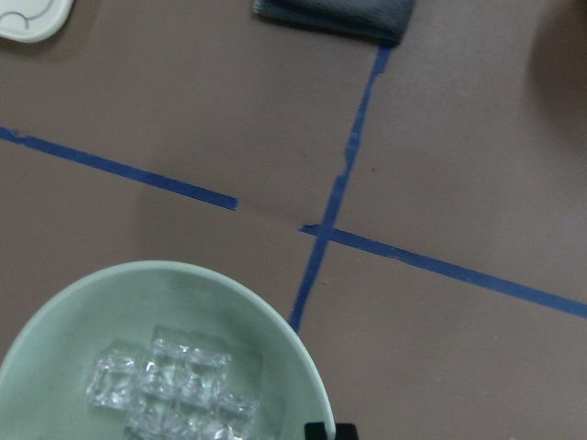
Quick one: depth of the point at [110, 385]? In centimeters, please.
It's about 19.9 centimeters away.
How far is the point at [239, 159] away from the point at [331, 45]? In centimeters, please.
About 11.7 centimeters.
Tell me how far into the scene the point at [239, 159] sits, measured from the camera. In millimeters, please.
The camera is 336 millimeters from the point at [239, 159].
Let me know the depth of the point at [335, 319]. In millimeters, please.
Approximately 322 millimeters.
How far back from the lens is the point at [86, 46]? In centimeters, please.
The point at [86, 46] sits about 35.2 centimeters away.
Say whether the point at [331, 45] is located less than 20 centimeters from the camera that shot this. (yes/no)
No
